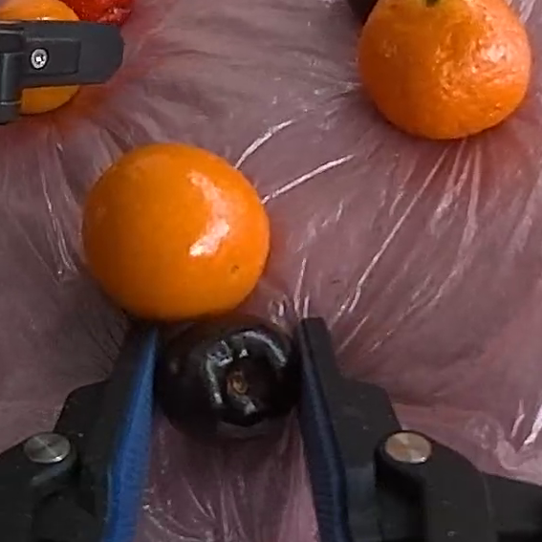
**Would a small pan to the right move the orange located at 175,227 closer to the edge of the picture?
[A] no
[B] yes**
[B]

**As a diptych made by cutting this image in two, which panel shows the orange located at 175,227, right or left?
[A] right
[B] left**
[B]

